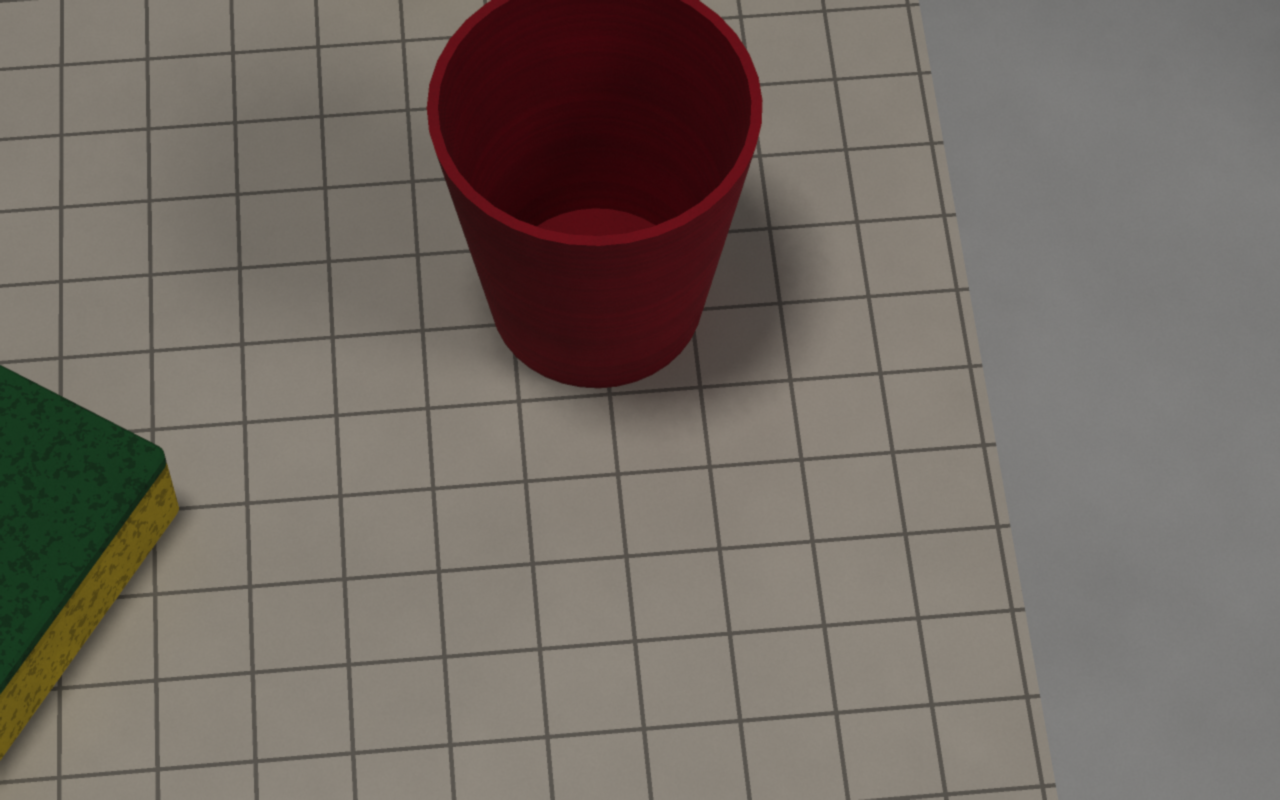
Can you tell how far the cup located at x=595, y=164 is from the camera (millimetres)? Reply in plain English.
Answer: The image puts the cup located at x=595, y=164 at a depth of 864 mm.
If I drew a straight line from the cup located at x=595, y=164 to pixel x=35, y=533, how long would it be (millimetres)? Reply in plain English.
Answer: The vector from the cup located at x=595, y=164 to pixel x=35, y=533 has a length of 195 mm.
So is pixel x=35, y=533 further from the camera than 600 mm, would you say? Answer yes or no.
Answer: yes
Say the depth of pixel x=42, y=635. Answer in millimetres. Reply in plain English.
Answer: The estimated depth of pixel x=42, y=635 from the camera is 781 mm.
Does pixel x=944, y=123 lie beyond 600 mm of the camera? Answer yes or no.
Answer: yes
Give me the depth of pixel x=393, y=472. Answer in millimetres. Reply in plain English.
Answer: From the viewpoint of this photo, pixel x=393, y=472 is 839 mm away.
